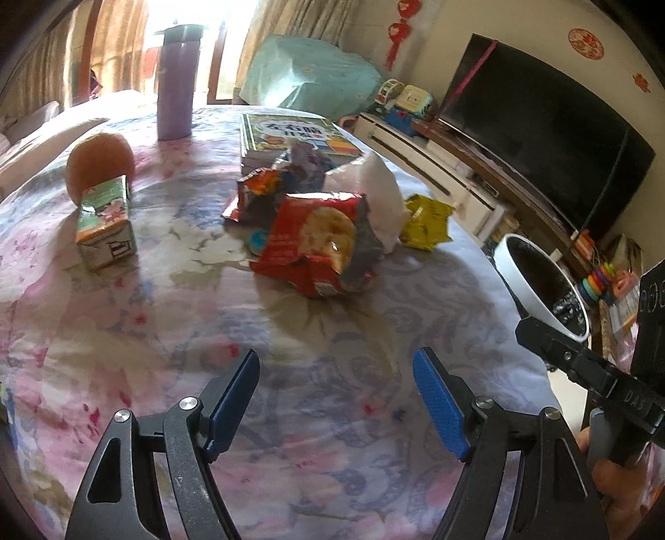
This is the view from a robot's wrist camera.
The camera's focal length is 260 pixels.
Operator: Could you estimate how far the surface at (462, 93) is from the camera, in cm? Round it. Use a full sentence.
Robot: Along the camera's viewing axis, the surface at (462, 93) is 108 centimeters out.
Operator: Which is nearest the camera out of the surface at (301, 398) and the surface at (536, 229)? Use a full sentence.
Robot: Measured from the camera, the closer of the surface at (301, 398) and the surface at (536, 229) is the surface at (301, 398).
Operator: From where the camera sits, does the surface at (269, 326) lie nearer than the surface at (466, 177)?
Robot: yes
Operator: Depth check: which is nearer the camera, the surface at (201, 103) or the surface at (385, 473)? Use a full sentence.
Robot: Of the two, the surface at (201, 103) and the surface at (385, 473), the one nearest the camera is the surface at (385, 473).
